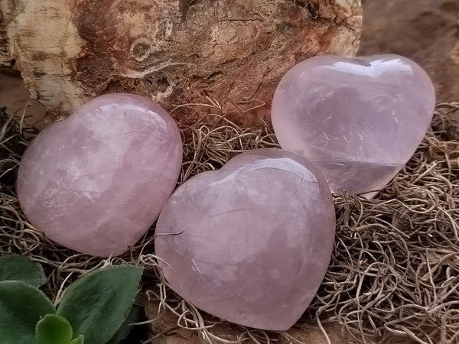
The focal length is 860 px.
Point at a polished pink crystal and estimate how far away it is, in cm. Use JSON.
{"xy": [249, 238], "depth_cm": 26.3}
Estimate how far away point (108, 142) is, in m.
0.286
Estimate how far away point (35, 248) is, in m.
0.279
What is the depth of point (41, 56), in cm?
30.4
